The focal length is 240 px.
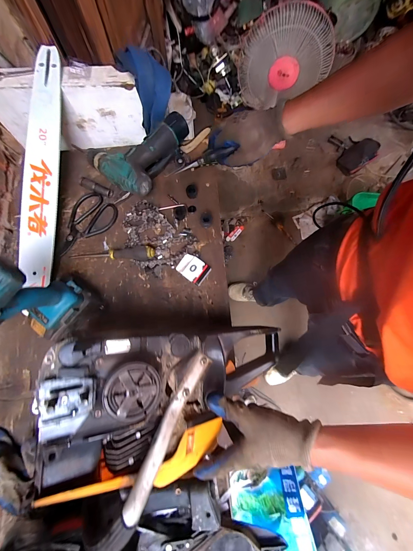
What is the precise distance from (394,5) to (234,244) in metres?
1.676

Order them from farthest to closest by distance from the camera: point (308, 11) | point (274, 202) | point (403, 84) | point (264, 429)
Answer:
point (274, 202), point (308, 11), point (403, 84), point (264, 429)

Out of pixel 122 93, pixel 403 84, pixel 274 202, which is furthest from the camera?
pixel 274 202

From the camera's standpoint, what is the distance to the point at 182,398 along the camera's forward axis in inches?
12.67

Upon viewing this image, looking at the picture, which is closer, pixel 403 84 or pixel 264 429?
pixel 264 429

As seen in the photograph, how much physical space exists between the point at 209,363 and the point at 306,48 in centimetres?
134.3

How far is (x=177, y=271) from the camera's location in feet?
1.659

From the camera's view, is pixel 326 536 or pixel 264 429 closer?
pixel 264 429

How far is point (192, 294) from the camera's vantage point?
0.496 m

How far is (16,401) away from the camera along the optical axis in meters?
0.451

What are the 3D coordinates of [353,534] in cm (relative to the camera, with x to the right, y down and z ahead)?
(69.5, 121.9, 110.8)

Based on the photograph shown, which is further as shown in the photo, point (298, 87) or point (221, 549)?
point (298, 87)

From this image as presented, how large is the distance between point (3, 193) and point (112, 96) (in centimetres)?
50.5

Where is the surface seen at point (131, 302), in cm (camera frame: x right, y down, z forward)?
(-15.9, 5.7, 49.8)

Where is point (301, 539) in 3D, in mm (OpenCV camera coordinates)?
(357, 995, 887)

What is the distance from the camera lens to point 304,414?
1177 mm

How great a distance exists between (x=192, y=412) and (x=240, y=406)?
2.89 inches

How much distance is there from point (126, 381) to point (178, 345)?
81 mm

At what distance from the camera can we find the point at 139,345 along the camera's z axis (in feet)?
1.076

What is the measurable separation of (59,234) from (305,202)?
1.347 metres

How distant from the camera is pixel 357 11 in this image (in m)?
1.436

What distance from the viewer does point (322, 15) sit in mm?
932

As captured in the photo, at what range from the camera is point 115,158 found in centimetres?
50.1
